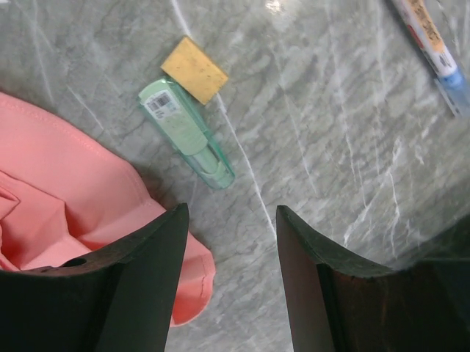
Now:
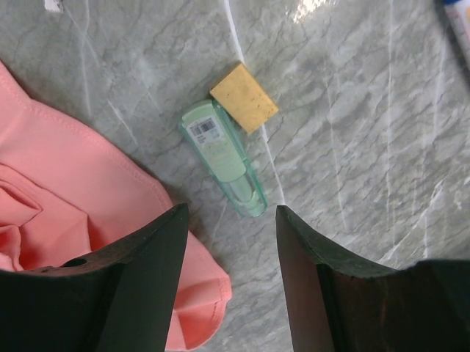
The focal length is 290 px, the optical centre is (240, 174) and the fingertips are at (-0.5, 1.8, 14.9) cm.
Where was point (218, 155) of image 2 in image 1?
[177, 128]
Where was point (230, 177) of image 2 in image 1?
[193, 149]
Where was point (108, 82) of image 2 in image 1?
[65, 68]
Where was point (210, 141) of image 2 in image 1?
[168, 115]
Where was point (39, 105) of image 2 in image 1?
[1, 95]
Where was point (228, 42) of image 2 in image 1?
[172, 18]
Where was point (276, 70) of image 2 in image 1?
[223, 41]
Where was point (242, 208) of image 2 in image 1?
[211, 180]
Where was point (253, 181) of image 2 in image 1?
[217, 152]
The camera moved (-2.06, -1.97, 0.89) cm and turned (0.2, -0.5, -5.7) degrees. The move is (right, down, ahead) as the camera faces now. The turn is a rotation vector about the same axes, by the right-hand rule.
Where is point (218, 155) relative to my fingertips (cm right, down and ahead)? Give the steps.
Same point in image 1: (177, 128)
Lens distortion: small
Corrected for the turn = (177, 128) rotated by (-0.2, 0.5, 5.7) degrees = (184, 123)
Parallax in x = 184 − 218 = -34 px
Pixels from centre = 184 − 240 = -56 px
Depth = (focal length × move right − pixels from centre × move ahead) / parallax = (290 × (-2.06) − (-56) × 0.89) / (-34) = (-597.4 − (-49.84)) / (-34) = -547.56 / (-34) = 16.1 cm
Right of the camera = (x − centre x) × depth / focal length = (218 − 240) × 16.1 / 290 = -1.2 cm
Down from the camera = (y − centre y) × depth / focal length = (155 − 174) × 16.1 / 290 = -1.1 cm
From the fingertips = (right, down, depth) − fingertips = (-1.2, -1.1, 16.1) − (-0.5, 1.8, 14.9) = (-0.7, -2.9, 1.2) cm
Between the fingers? no
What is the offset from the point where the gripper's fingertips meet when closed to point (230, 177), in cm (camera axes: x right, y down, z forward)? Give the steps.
Same point in image 1: (193, 149)
Lens distortion: small
Corrected for the turn = (193, 149) rotated by (-0.2, 0.5, 5.7) degrees = (198, 146)
Parallax in x = 198 − 230 = -32 px
Pixels from centre = 198 − 240 = -42 px
Depth = (focal length × move right − pixels from centre × move ahead) / parallax = (290 × (-2.06) − (-42) × 0.89) / (-32) = (-597.4 − (-37.38)) / (-32) = -560.02 / (-32) = 17.5 cm
Right of the camera = (x − centre x) × depth / focal length = (230 − 240) × 17.5 / 290 = -0.6 cm
Down from the camera = (y − centre y) × depth / focal length = (177 − 174) × 17.5 / 290 = 0.2 cm
From the fingertips = (right, down, depth) − fingertips = (-0.6, 0.2, 17.5) − (-0.5, 1.8, 14.9) = (-0.1, -1.6, 2.6) cm
Between the fingers? no
